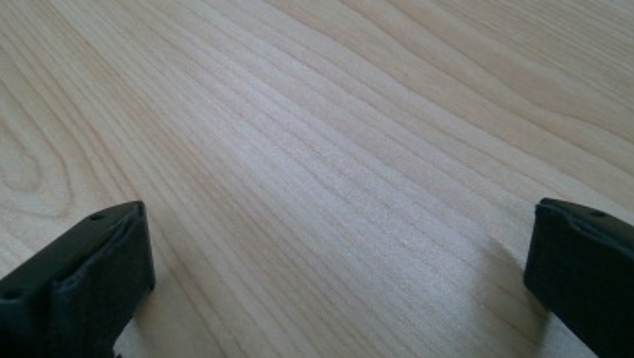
Q1. Say the depth of the point at (52, 143). Measure in millimeters.
A1. 111

Q2. What's the camera depth reading for the point at (272, 277)? Measure in millimeters.
A2. 95

Q3. What is the true 3D distance from the point at (156, 184) to the point at (272, 277)? Measure in millimeters.
A3. 43

Q4. Check if the point at (467, 89) is closer to camera than the point at (461, 344).
A4. No.

Q5. The point at (156, 184) — depth? Measure in millimeters.
A5. 106

Q6. What's the distance from my viewpoint to the point at (525, 187)? Measure in millimeters.
A6. 109

Q7. What's the z-distance of the point at (414, 339) from the camera? Measure in millimeters.
A7. 90

